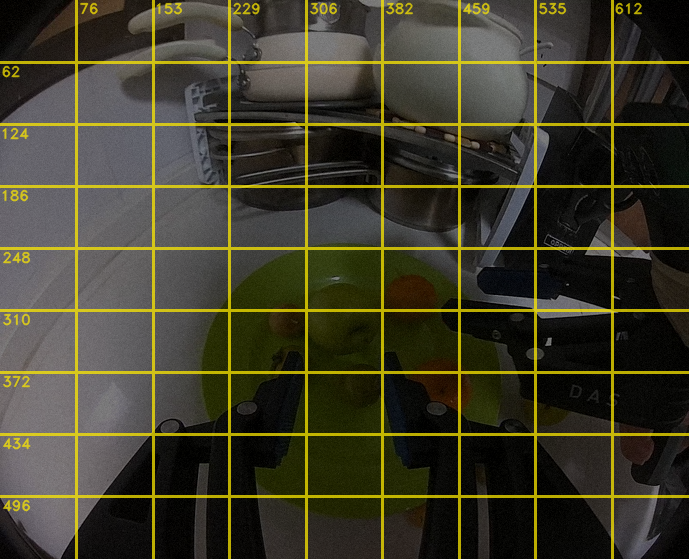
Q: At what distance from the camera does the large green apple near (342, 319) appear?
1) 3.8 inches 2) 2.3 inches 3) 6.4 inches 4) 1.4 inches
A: 3
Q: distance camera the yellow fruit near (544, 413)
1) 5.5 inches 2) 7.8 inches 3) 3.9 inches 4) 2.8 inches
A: 1
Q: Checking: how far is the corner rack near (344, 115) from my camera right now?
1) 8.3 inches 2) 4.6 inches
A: 1
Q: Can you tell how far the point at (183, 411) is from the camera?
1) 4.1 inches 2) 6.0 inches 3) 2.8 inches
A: 2
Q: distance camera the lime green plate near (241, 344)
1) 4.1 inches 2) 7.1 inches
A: 2
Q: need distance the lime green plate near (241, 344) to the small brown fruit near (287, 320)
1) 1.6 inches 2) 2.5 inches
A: 1
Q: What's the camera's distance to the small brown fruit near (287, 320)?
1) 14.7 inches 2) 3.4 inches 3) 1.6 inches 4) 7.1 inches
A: 4
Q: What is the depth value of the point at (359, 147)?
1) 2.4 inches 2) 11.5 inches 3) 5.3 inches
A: 2
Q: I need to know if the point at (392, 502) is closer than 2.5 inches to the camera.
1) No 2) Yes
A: 1
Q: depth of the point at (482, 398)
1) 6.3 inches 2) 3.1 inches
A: 1
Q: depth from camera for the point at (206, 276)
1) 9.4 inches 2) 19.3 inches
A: 1
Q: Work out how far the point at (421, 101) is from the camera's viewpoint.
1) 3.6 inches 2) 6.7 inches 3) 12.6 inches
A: 2
